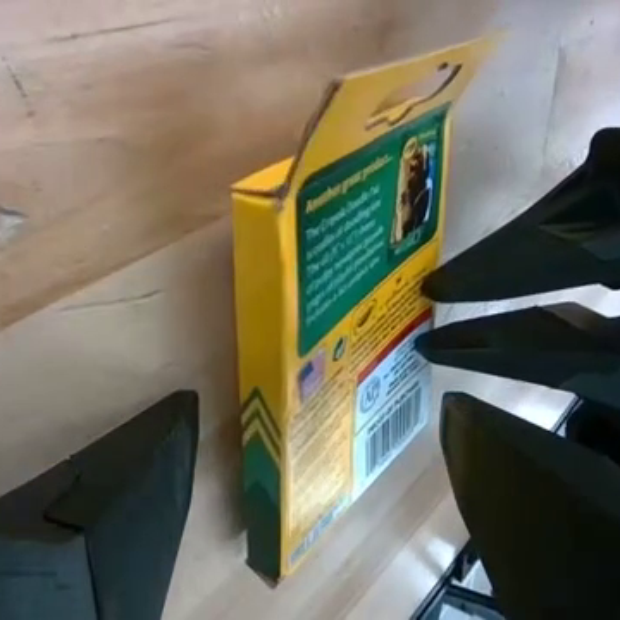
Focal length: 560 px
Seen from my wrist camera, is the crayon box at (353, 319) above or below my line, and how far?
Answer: up: 14 mm
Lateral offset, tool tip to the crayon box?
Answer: right: 8 mm
